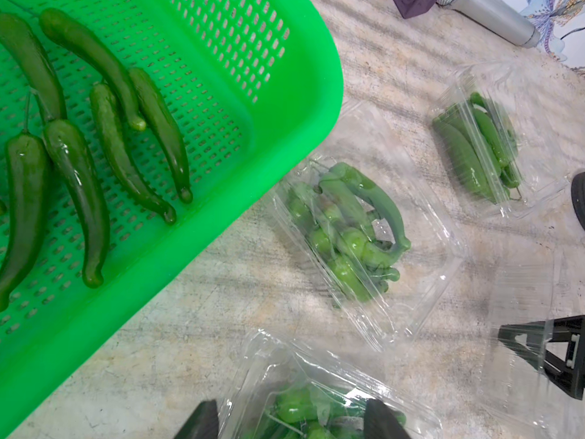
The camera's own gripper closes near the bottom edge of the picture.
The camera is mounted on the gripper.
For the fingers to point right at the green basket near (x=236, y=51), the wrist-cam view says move up.
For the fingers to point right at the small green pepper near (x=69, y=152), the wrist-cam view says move up.
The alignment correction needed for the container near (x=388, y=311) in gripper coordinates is 97 mm right and 104 mm down.
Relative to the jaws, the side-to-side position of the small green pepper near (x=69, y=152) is 142 mm left.
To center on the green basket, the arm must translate left.
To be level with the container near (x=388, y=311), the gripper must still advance 183 mm.
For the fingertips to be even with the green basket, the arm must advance 229 mm.
